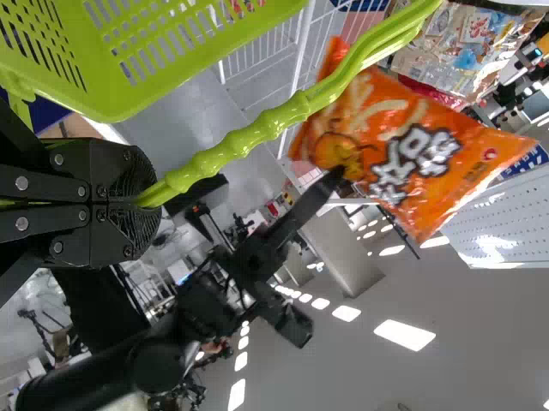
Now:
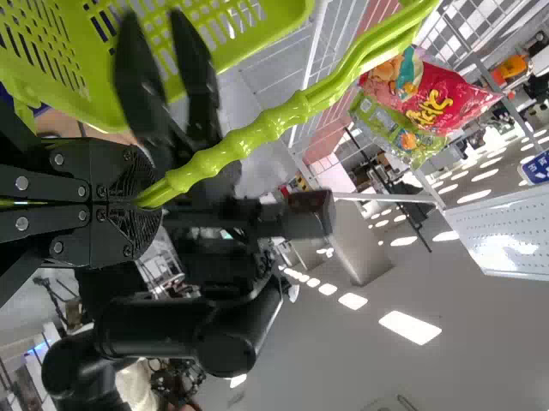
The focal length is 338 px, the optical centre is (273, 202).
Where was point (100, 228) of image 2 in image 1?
on the gripper
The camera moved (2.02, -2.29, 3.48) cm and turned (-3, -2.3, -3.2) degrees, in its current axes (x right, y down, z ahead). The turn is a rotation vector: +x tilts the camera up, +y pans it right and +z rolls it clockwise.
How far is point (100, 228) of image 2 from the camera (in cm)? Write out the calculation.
Same point in image 1: it moves with the camera, so can't triangulate
Estimated depth: about 15.5 cm
